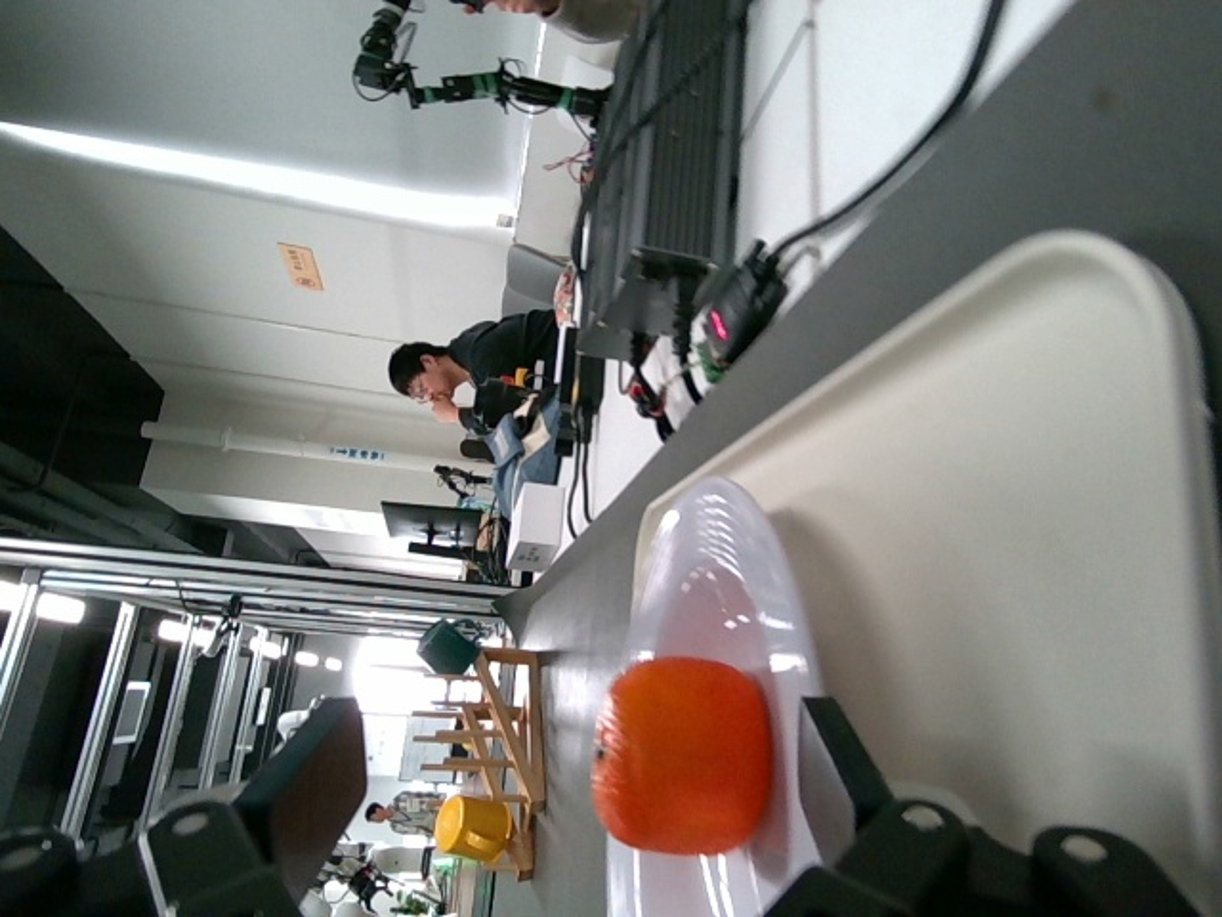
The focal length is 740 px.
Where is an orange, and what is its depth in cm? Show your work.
Location: (680, 772)
Edges: (675, 852), (690, 657)
Size in pixels = sqrt((690 - 675)^2 + (852 - 657)^2) = 196 px
Actual size ≈ 6.5 cm
Distance = focal length * actual size / size in pixels = 740 * 6.5 / 196 = 24.5 cm
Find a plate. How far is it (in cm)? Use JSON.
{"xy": [718, 600], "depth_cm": 33.8}
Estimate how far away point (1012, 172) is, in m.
0.181
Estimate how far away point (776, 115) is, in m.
0.394
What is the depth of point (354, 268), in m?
3.776
